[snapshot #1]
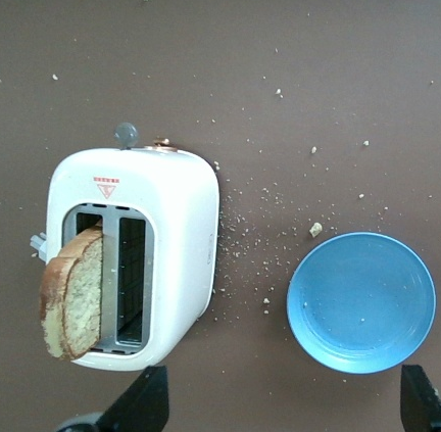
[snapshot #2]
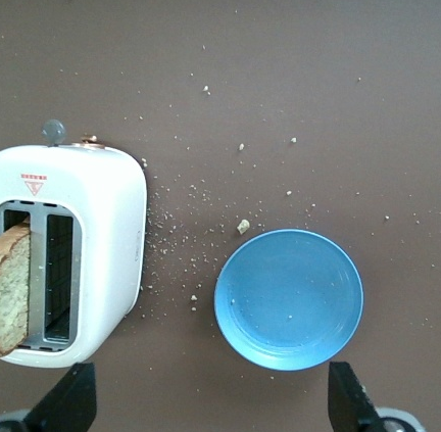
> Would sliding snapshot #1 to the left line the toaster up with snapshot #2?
Yes
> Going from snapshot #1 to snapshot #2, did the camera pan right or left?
Right
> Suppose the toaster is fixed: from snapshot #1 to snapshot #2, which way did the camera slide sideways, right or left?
Right
